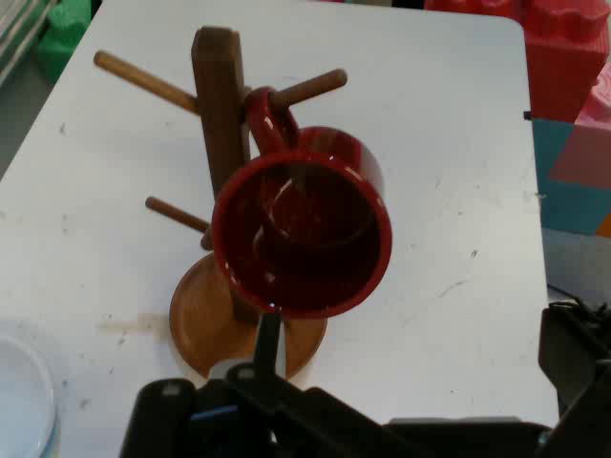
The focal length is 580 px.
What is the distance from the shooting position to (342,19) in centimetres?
79.7

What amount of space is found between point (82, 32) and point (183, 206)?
42.7 cm

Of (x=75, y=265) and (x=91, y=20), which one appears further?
(x=91, y=20)

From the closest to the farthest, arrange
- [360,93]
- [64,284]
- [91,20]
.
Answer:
1. [64,284]
2. [360,93]
3. [91,20]

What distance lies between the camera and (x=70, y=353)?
52.8 centimetres

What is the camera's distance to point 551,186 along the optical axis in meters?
1.153

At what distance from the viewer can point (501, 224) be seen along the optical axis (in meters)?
0.606

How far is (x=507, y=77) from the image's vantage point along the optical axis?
0.731m

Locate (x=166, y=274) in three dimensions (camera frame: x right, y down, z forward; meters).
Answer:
(-0.139, 0.046, 0.574)

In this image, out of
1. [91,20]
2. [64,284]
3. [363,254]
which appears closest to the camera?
[363,254]

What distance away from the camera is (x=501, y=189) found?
2.072ft

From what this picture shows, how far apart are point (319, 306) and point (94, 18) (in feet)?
2.097

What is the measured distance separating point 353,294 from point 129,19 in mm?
629

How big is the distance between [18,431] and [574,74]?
0.908 meters

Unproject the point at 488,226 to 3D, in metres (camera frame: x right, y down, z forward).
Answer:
(0.190, -0.002, 0.604)

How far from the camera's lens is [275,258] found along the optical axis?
1.248 feet

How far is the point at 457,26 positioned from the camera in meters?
0.787

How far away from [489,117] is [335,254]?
0.396 meters

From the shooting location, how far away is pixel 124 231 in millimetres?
603

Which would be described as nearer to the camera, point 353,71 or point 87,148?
point 87,148

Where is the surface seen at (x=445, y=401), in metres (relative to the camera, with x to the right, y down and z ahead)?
(0.120, 0.149, 0.500)

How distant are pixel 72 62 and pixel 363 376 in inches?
21.46

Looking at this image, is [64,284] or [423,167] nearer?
[64,284]
